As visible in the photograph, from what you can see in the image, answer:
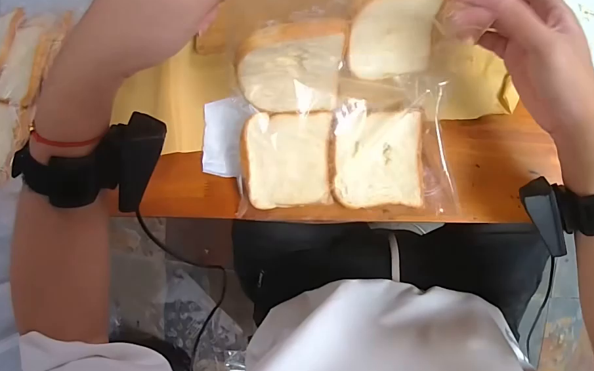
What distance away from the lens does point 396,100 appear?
365 millimetres

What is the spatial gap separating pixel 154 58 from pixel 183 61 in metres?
0.232

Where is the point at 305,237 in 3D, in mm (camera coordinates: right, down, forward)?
(11, 74, 574)

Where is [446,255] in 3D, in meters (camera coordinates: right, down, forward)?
(0.267, 0.126, 0.684)

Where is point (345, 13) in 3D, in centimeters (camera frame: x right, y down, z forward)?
(3.2, -13.0, 28.3)

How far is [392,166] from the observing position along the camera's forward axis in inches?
15.04

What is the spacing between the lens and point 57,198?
0.238 m

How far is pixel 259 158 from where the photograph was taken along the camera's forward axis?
39.0 cm

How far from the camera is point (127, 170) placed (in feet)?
0.880

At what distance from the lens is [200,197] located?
0.427 metres

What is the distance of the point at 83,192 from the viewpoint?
0.819ft

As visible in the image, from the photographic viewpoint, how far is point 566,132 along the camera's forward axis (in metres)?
0.254

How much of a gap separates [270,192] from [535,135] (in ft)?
0.934

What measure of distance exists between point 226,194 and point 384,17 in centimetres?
23.7

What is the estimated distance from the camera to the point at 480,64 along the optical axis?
384 mm
